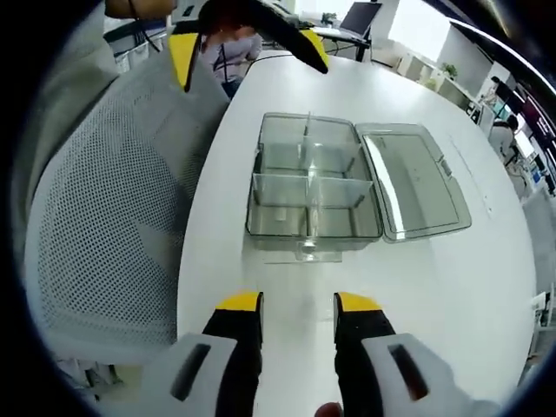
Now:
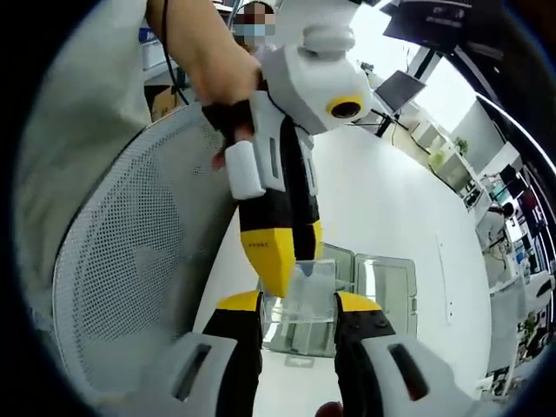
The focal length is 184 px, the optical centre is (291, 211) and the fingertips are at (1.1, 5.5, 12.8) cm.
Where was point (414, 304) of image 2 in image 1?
[446, 169]
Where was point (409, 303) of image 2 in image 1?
[439, 167]
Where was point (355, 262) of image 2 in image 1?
[359, 136]
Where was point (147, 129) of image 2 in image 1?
[119, 77]
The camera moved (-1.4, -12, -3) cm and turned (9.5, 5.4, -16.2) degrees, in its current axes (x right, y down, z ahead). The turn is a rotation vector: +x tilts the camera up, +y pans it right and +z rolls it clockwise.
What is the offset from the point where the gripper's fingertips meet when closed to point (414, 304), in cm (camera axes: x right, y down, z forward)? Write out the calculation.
Match in image 1: (446, 169)
Lens distortion: too large to triangulate
Depth by eye ≈ 21.6 cm
Right of the camera ≈ 19.7 cm
Down from the camera ≈ 14.8 cm
From the fingertips = (right, down, depth) - fingertips = (19.7, 14.8, 21.6) - (1.1, 5.5, 12.8) = (18.6, 9.3, 8.8) cm
Between the fingers? no
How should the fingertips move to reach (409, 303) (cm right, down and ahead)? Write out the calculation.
Match in image 1: (439, 167)
Lens distortion: too large to triangulate
Depth by eye ≈ 22.1 cm
Right of the camera ≈ 18.8 cm
Down from the camera ≈ 14.7 cm
From the fingertips = (right, down, depth) - fingertips = (18.8, 14.7, 22.1) - (1.1, 5.5, 12.8) = (17.7, 9.2, 9.3) cm
Between the fingers? no
